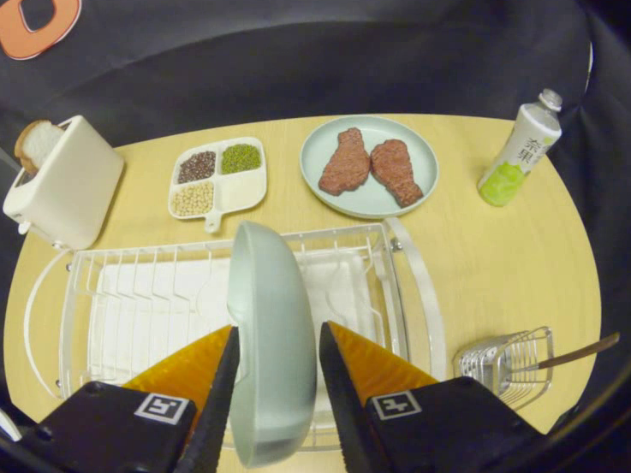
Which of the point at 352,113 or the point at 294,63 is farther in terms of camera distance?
the point at 352,113

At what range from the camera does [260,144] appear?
17.67 inches

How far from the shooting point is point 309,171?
1.340 ft

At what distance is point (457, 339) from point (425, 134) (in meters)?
0.411

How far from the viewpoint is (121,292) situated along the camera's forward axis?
1.017 ft

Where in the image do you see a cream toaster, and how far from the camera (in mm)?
(66, 183), 277 mm

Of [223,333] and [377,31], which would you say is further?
[377,31]

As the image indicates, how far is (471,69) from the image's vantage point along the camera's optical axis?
44.7cm

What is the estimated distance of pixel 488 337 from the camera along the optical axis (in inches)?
10.79

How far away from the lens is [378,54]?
1.429ft

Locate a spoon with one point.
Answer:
[572, 356]

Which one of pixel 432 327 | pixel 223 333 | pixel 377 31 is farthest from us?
pixel 377 31

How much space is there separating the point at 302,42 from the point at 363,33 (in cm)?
12.4

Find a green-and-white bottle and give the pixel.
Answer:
(518, 149)

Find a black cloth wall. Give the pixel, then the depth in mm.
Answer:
[278, 50], 416 mm

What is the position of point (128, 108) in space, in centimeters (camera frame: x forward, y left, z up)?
(47.1, 43.2, 34.7)

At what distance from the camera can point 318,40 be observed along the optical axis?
15.77 inches

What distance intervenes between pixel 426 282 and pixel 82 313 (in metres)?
0.458

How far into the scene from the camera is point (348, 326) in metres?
0.295

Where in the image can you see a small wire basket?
[506, 368]

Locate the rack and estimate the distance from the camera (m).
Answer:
(133, 290), 0.313 m

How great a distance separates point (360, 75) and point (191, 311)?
590 mm

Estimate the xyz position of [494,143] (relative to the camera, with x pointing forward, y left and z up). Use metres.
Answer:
(0.458, -0.389, 0.212)
